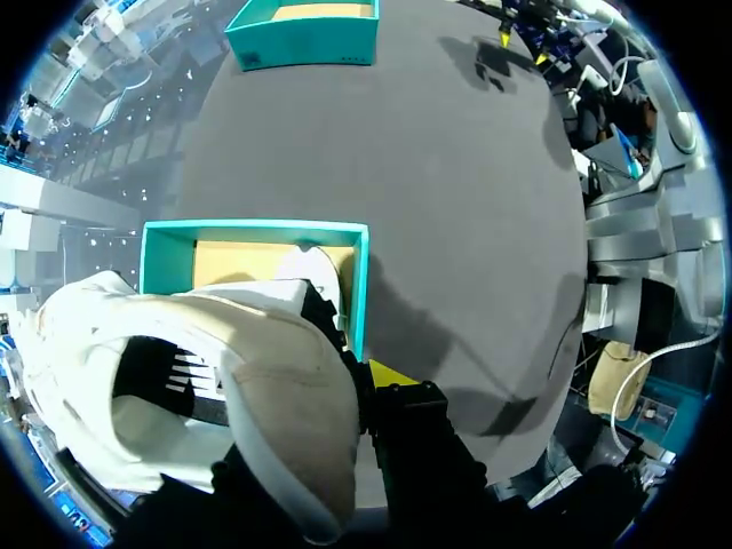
Between the spot at [444, 199] and the spot at [247, 243], how far is it (inches)? A rough figure will do.
Answer:
14
How far into the scene is the spot at [247, 243], counting from the camera (inches)? A rough figure will do.
Answer:
15
Is the spot at [454, 151] nearer than 8 inches to the camera or not?
Answer:
no
